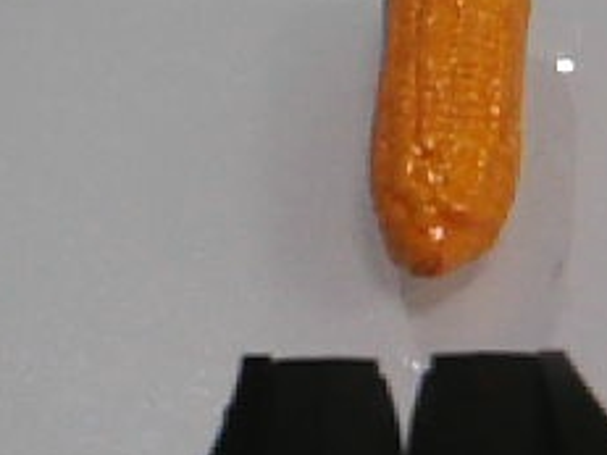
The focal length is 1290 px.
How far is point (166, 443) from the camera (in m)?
0.30
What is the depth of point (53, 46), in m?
0.43
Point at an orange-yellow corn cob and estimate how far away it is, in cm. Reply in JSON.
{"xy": [455, 3], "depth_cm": 35.5}
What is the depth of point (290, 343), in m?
0.32
